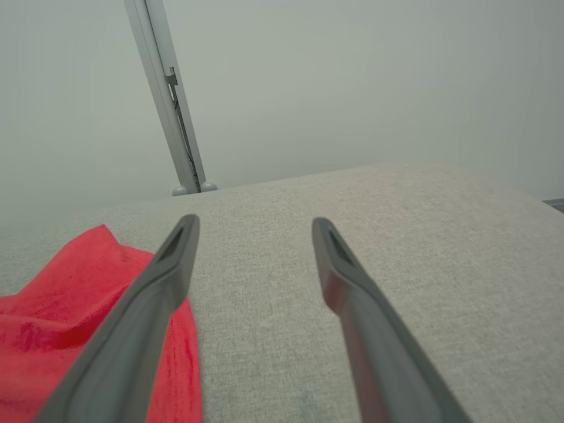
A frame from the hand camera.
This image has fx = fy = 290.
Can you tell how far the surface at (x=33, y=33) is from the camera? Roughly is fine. The camera is 46 cm from the surface at (x=33, y=33).
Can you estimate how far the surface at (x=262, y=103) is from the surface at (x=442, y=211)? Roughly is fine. I get 42 cm.
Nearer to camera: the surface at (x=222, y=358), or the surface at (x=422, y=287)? The surface at (x=222, y=358) is the nearer one.
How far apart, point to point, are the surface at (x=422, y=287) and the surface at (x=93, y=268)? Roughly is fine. Close to 25 cm.
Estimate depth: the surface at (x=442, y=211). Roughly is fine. Roughly 29 cm from the viewpoint.
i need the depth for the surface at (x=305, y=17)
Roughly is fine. Looks like 52 cm.
